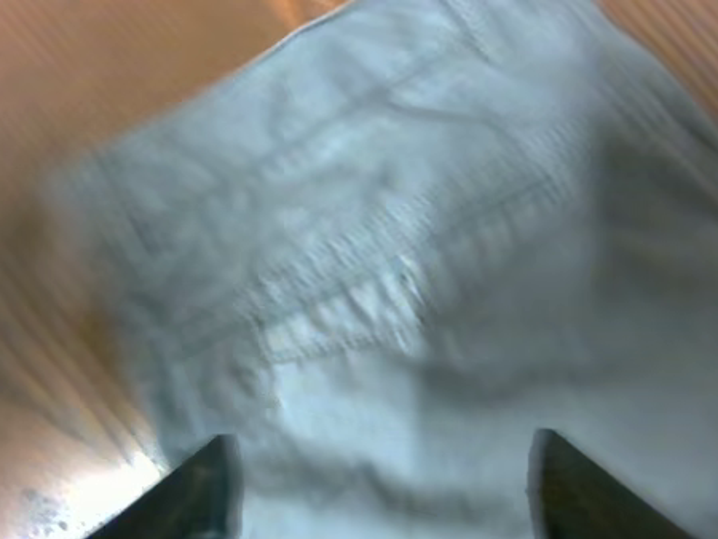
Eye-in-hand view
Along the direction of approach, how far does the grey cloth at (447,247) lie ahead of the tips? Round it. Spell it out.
fourteen centimetres
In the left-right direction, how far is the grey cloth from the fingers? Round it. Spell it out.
right three centimetres
